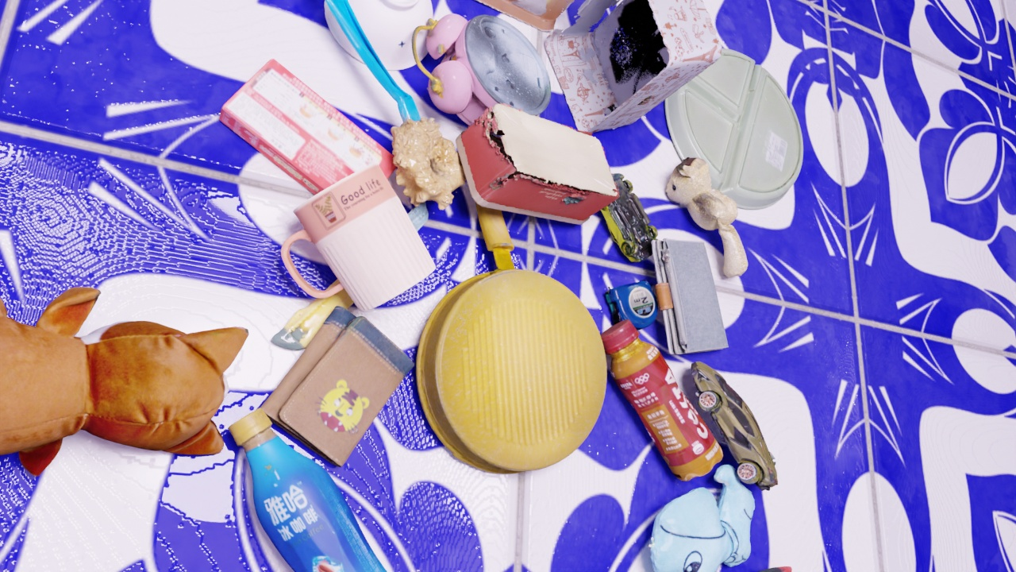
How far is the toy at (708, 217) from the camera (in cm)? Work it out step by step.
Edges: (675, 166), (747, 266)
Actual size: about 14.8 cm
Apparent size = sqrt((747 - 675)^2 + (266 - 166)^2) = 123 px
Focal length: about 730 px
Depth = focal length * actual size / apparent size = 730 * 14.8 / 123 = 87.8 cm
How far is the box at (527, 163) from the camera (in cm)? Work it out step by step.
Edges: (456, 141), (617, 197)
Actual size: about 17.3 cm
Apparent size = sqrt((617 - 456)^2 + (197 - 141)^2) = 170 px
Depth = focal length * actual size / apparent size = 730 * 17.3 / 170 = 74.3 cm
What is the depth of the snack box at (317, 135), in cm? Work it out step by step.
Edges: (256, 72), (387, 177)
Actual size: about 15.8 cm
Apparent size = sqrt((387 - 256)^2 + (177 - 72)^2) = 168 px
Depth = focal length * actual size / apparent size = 730 * 15.8 / 168 = 68.7 cm
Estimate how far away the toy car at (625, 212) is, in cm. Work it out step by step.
Edges: (612, 176), (651, 248)
Actual size: about 9.2 cm
Apparent size = sqrt((651 - 612)^2 + (248 - 176)^2) = 82 px
Depth = focal length * actual size / apparent size = 730 * 9.2 / 82 = 81.9 cm
